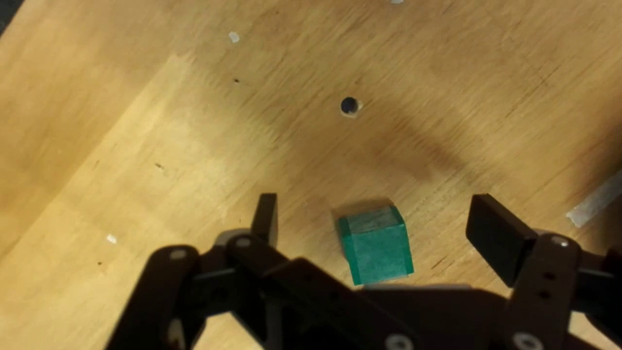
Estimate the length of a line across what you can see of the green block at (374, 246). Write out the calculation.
Real span ≈ 3.4 cm
Endpoints: (345, 253), (408, 238)
Span in pixels = √((408 − 345)² + (253 − 238)²) = 65 px
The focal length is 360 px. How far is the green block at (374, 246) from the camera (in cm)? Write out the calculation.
Depth = focal length × real span ÷ span in pixels = 360 × 3.4 ÷ 65 = 18.8 cm
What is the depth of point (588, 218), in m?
0.21
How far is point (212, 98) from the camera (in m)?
0.19
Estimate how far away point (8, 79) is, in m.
0.19
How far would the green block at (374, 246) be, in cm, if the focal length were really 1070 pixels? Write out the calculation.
Depth = focal length × real span ÷ span in pixels = 1070 × 3.4 ÷ 65 = 56.0 cm
